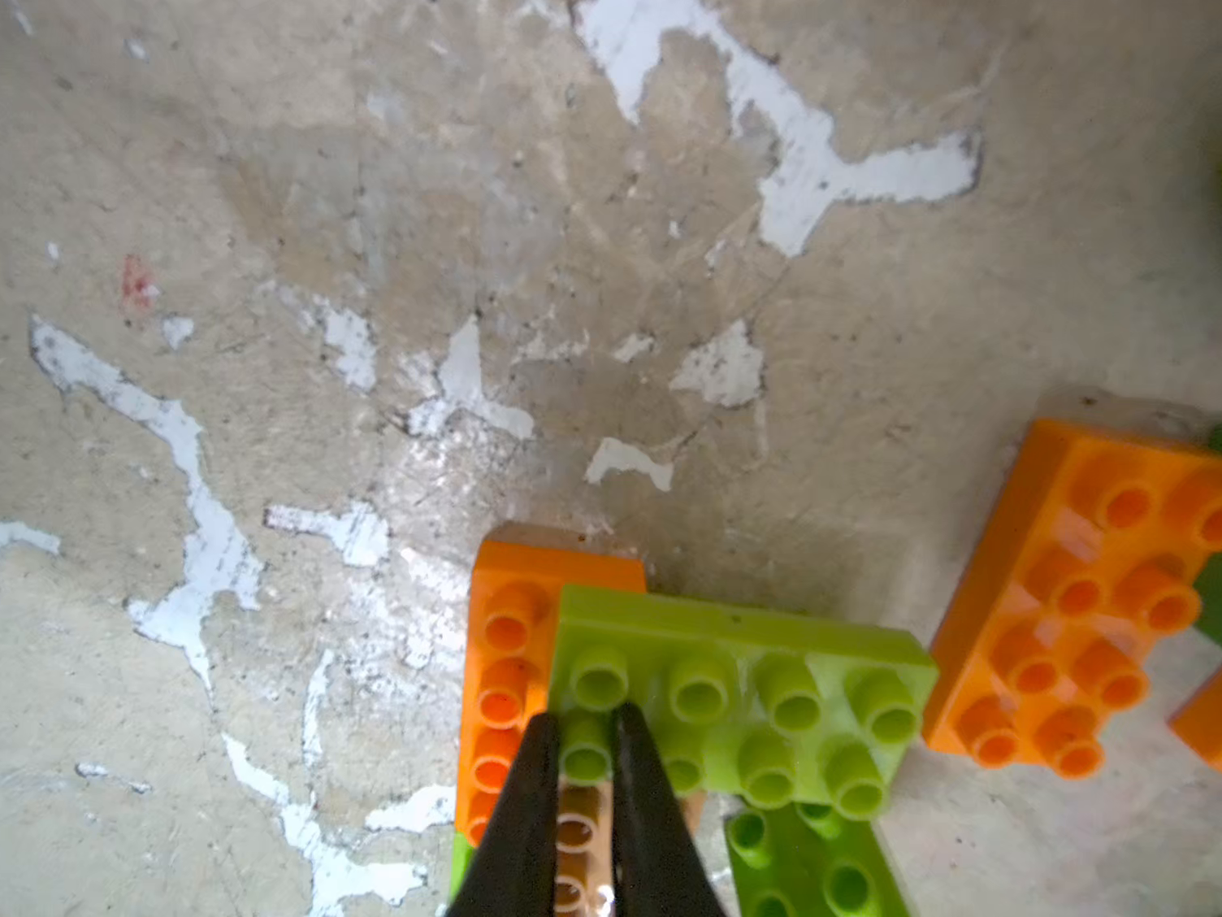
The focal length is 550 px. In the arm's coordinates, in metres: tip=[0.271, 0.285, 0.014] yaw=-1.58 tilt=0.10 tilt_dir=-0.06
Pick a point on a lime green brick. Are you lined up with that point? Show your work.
Lime green brick: at (741, 702)
Going straight down, the gripper lands at: (584, 739)
Offset right in the picture: about 0.027 m
Offset up in the picture: about 0.007 m
Picture right, in the arm's axes = (cos(yaw), sin(yaw)) = (cos(-1.58), sin(-1.58)) = (-0.009, -1.000)
Picture up, in the arm's axes = (-sin(yaw), cos(yaw)) = (1.000, -0.009)
Move = offset right * picture right + offset up * picture up = 0.027 * (-0.009, -1.000) + 0.007 * (1.000, -0.009) = (0.007, -0.027) m
New position = tip + move = (0.271, 0.285) + (0.007, -0.027) = (0.278, 0.258) m
Length of the move = sqrt(0.007^2 + (-0.027)^2) = 0.028 m
Lined up (within 0.02 m)? 0.028 >= 0.02, so no
